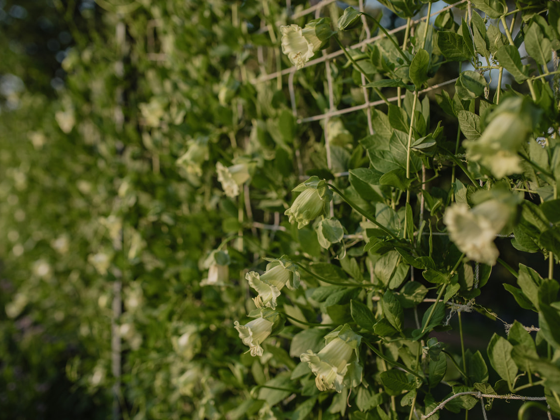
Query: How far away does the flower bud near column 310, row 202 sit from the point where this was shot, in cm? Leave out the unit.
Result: 45.7
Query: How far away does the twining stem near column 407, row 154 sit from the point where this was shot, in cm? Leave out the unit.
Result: 46.7
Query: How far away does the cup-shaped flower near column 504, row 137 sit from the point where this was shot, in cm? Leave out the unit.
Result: 31.7
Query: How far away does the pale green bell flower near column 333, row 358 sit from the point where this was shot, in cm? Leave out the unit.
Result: 44.2
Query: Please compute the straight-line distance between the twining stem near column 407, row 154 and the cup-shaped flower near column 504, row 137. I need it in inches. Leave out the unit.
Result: 6.0
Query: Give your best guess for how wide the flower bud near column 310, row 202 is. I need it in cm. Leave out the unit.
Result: 3.9
